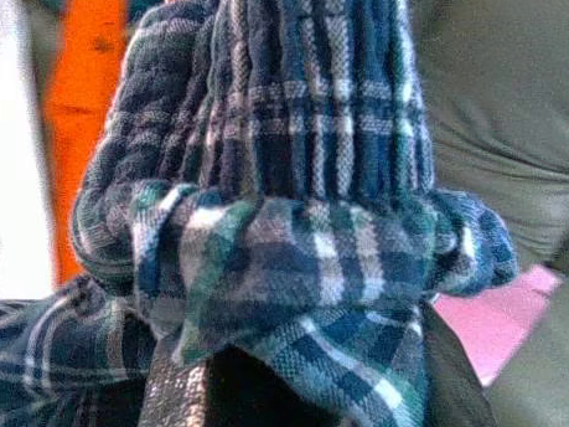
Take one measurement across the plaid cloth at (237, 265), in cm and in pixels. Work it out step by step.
Real size ≈ 5.8 cm
Opposite edges: (91, 165), (424, 395)
Size in the image = √((424 - 91)² + (395 - 165)²) = 405 px
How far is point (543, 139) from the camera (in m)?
1.04
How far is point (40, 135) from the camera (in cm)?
69.7
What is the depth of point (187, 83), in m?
0.09
